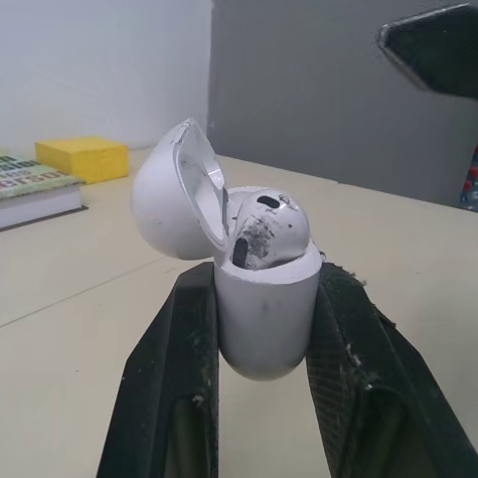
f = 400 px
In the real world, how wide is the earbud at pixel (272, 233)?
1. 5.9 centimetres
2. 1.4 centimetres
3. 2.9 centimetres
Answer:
2. 1.4 centimetres
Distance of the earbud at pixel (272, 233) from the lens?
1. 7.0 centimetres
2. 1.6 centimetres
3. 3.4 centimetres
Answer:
1. 7.0 centimetres
